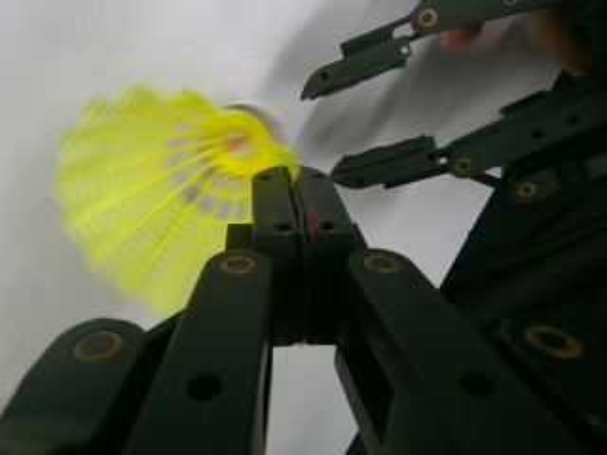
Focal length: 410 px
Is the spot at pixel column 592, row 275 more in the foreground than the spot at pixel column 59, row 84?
no
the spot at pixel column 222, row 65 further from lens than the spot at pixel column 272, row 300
yes
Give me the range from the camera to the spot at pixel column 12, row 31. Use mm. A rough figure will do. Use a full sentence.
The camera's distance to the spot at pixel column 12, row 31 comes out to 136 millimetres.
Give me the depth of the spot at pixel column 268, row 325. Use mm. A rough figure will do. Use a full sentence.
The range from the camera to the spot at pixel column 268, row 325 is 65 millimetres.
